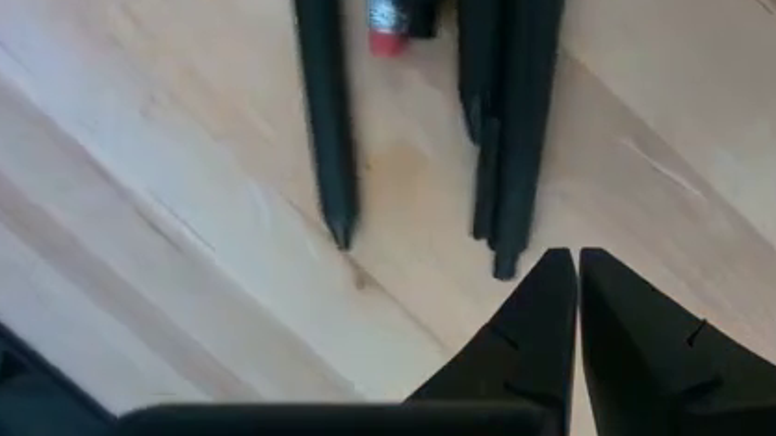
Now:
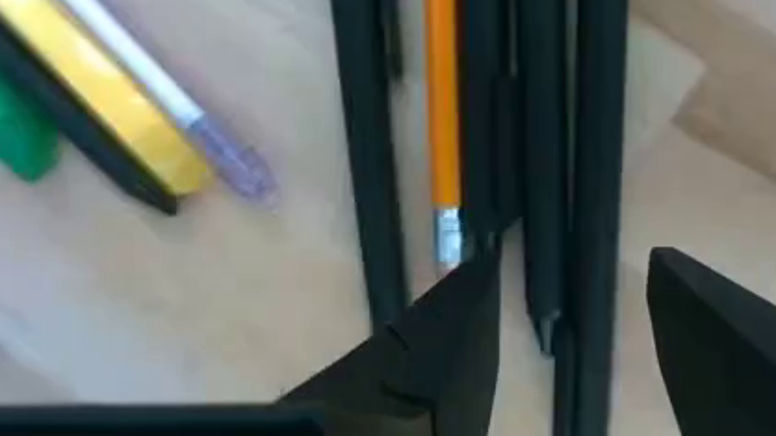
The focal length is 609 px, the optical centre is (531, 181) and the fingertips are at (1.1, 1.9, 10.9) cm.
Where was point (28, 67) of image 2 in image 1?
out of view
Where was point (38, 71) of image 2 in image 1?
out of view
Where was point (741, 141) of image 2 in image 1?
out of view
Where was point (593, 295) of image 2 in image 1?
[523, 88]
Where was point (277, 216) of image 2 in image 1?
out of view
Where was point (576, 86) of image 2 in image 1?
out of view
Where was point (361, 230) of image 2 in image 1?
out of view
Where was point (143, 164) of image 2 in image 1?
out of view
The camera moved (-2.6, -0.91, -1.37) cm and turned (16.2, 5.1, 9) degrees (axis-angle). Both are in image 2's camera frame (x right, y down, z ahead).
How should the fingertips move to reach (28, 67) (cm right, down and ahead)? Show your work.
Match in image 1: out of view, so can't triangulate
Depth ≈ 14.9 cm
Right of the camera ≈ -12.5 cm
Down from the camera ≈ -2.8 cm
Offset = (right, down, depth) − fingertips = (-12.5, -2.8, 14.9) − (1.1, 1.9, 10.9) = (-13.6, -4.7, 4.0) cm
Between the fingers? no
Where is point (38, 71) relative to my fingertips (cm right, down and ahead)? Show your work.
Match in image 1: out of view, so can't triangulate
Depth ≈ 14.9 cm
Right of the camera ≈ -12.3 cm
Down from the camera ≈ -2.7 cm
Offset = (right, down, depth) − fingertips = (-12.3, -2.7, 14.9) − (1.1, 1.9, 10.9) = (-13.4, -4.6, 4.0) cm
Between the fingers? no
